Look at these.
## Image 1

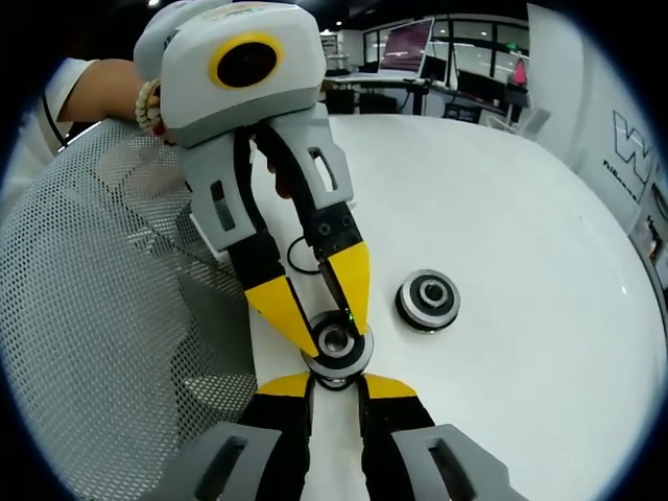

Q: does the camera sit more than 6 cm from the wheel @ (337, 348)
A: Yes.
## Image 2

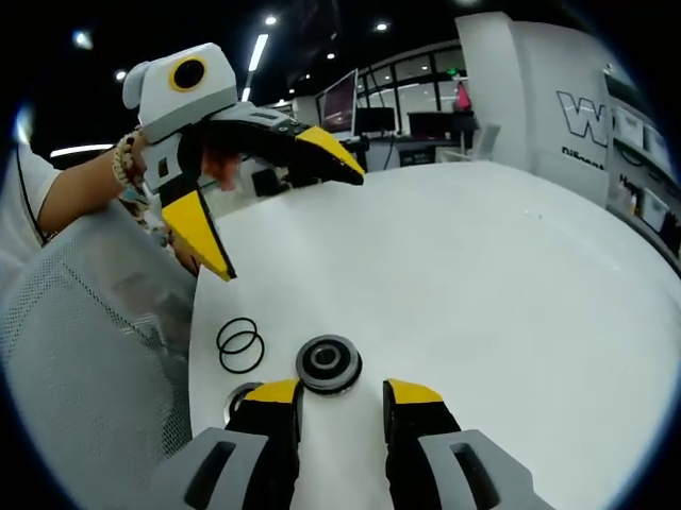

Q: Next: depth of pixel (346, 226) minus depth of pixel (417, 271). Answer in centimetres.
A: 10.4 cm.
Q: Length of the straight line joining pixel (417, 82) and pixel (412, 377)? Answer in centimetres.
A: 374.1 cm.
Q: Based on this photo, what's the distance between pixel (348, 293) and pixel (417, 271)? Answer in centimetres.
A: 7.3 cm.
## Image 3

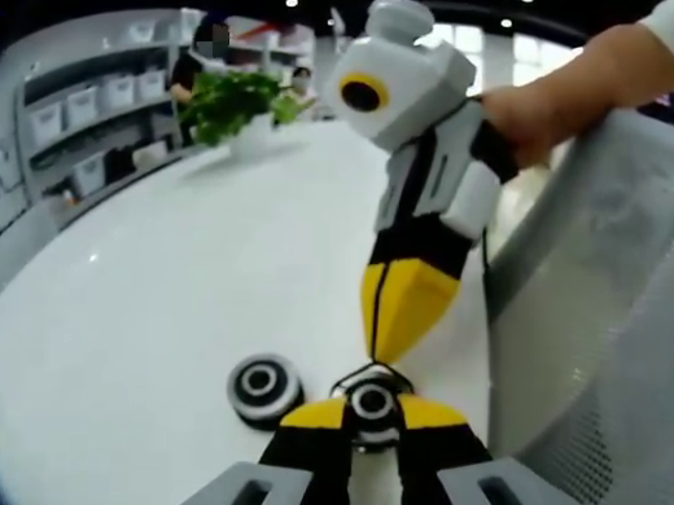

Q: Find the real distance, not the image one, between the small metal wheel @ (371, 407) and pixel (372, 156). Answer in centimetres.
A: 59.8 cm.
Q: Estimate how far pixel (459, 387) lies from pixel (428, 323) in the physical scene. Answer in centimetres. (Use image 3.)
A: 6.5 cm.
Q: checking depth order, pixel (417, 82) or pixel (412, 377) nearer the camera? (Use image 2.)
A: Pixel (412, 377).
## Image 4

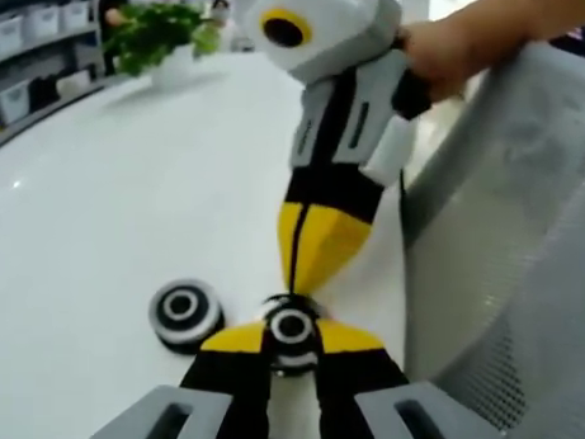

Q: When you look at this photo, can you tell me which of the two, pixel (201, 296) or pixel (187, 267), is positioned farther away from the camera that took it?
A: Pixel (187, 267).
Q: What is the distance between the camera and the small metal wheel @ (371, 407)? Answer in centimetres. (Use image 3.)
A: 11.9 cm.
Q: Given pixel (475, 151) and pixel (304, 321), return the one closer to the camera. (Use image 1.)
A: Pixel (304, 321).
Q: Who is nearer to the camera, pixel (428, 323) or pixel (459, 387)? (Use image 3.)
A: Pixel (428, 323).
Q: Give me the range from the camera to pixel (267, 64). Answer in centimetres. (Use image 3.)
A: 270.9 cm.
